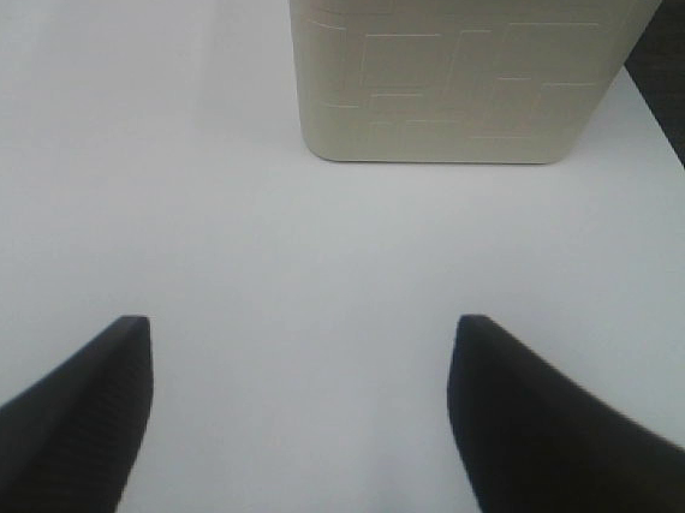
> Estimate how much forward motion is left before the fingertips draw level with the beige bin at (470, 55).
~0.280 metres
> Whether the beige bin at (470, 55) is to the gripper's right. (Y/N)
Y
